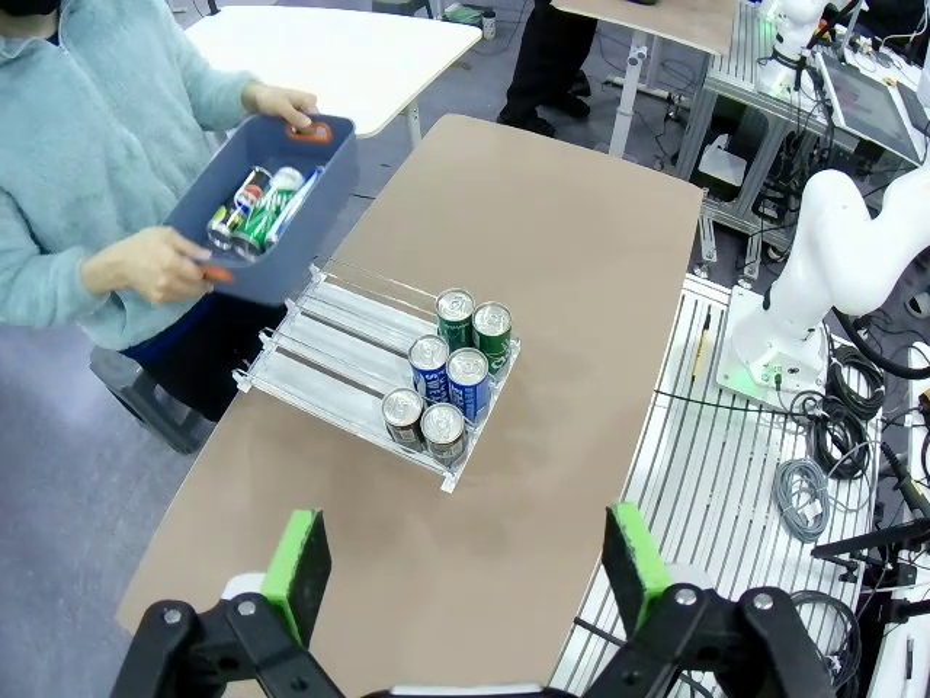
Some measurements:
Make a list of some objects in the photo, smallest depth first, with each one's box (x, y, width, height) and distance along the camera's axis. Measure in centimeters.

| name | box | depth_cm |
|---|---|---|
| black and silver can | [421, 404, 44, 64] | 61.7 |
| black and silver can | [382, 388, 42, 63] | 62.9 |
| blue soda can | [446, 348, 44, 75] | 63.3 |
| blue soda can | [408, 334, 41, 69] | 64.2 |
| green soda can | [231, 167, 73, 93] | 65.2 |
| green soda can | [472, 301, 40, 74] | 66.4 |
| green soda can | [436, 288, 39, 64] | 67.8 |
| silver wire rack | [235, 260, 285, 232] | 81.0 |
| white table | [551, 275, 322, 420] | 84.8 |
| white table | [186, 7, 295, 140] | 123.7 |
| gray chair | [90, 348, 112, 106] | 154.1 |

